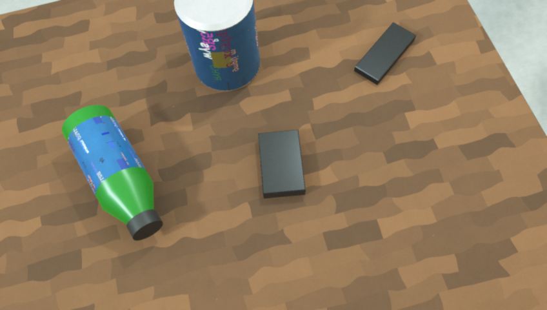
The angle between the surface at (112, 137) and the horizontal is 38°.
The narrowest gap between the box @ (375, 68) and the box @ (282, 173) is 10.1 cm.
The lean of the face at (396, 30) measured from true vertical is 90°.
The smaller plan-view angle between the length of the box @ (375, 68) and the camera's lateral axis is 51°.
